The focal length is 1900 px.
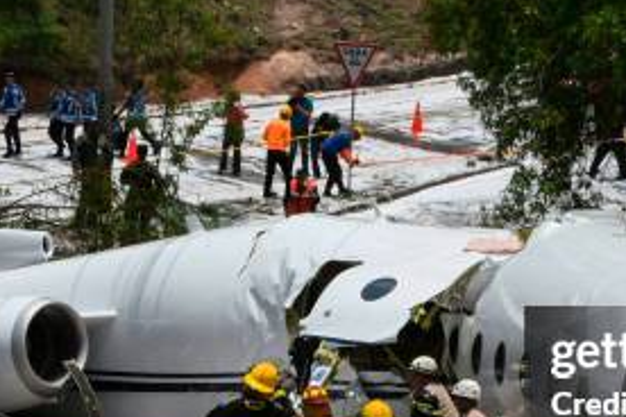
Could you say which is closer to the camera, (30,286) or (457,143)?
(30,286)

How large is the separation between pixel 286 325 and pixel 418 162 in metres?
17.7

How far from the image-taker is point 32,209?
27067 millimetres

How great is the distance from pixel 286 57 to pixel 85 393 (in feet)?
86.1

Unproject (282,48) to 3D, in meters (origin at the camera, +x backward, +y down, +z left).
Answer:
(-44.04, -3.70, 0.71)

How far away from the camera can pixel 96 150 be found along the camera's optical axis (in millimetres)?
25223

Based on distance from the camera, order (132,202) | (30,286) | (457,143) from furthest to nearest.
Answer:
(457,143), (132,202), (30,286)

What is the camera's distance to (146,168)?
2441cm

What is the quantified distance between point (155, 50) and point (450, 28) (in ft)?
14.3

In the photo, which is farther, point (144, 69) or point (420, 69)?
point (420, 69)

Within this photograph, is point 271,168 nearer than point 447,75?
Yes

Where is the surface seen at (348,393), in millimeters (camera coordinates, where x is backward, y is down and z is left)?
(-16244, 1581, -301)

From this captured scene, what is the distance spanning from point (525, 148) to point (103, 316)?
21.1 ft

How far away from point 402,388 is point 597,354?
8.21 feet

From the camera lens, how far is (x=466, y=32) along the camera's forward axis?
22797mm

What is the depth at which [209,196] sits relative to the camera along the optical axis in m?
31.0

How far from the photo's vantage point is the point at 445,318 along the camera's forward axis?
16553mm

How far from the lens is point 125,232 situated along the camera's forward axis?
962 inches

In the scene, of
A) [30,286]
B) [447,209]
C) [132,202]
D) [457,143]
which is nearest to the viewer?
[30,286]

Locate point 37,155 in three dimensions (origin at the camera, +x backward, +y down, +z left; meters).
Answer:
(-34.67, -0.96, 4.98)

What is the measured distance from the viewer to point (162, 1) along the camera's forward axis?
988 inches

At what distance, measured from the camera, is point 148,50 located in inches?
990

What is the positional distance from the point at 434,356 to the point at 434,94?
25826 mm
